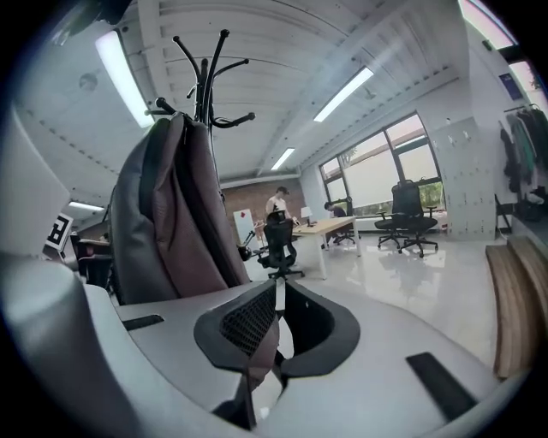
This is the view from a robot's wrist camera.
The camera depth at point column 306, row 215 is 2.29 m.
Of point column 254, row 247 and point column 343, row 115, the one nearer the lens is point column 343, row 115.
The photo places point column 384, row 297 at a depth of 0.98 m.
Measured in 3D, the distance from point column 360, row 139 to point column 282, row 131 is 2.05 m.
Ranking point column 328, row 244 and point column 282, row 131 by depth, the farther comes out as point column 328, row 244.
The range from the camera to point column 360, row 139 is 2.65 m.
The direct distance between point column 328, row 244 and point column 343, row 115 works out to 2.95 m.
